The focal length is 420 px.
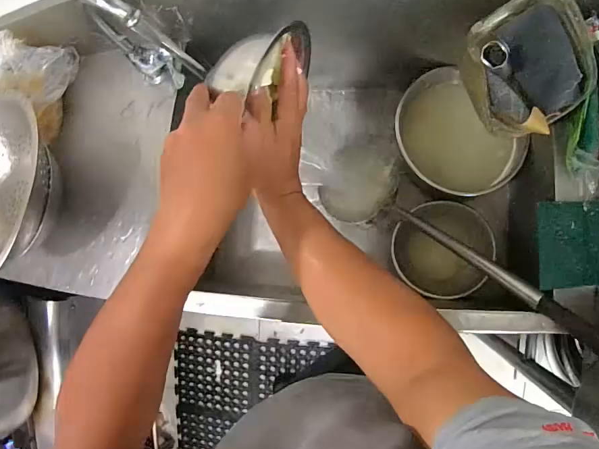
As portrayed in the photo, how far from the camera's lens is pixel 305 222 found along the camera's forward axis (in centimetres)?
37.7

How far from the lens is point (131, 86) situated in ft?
1.847

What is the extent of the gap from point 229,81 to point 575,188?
400 mm

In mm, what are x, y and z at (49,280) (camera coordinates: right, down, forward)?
(-388, 84, 554)

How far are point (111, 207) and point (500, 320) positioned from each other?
0.522 meters

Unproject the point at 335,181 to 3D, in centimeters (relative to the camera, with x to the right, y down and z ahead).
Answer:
(5.6, -6.7, 64.7)

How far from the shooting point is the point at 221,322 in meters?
1.376

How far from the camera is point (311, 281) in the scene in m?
0.369

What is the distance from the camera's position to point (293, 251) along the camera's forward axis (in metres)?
0.384

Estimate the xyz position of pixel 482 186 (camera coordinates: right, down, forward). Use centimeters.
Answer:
(27.4, -5.9, 58.1)

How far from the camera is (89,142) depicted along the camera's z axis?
1.841 feet

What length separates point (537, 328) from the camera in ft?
1.403

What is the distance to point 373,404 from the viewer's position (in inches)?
13.39

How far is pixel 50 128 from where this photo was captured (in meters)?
0.550
